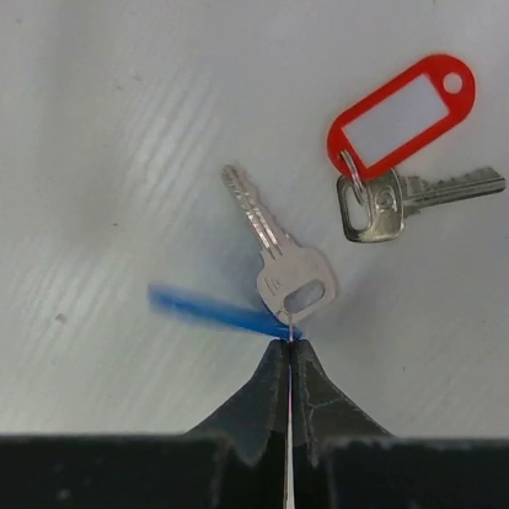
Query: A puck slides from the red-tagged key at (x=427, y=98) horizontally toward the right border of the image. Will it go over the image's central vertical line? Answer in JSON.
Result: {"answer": "no"}
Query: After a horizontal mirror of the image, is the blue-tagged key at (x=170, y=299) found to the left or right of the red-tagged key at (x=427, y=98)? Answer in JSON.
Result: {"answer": "right"}
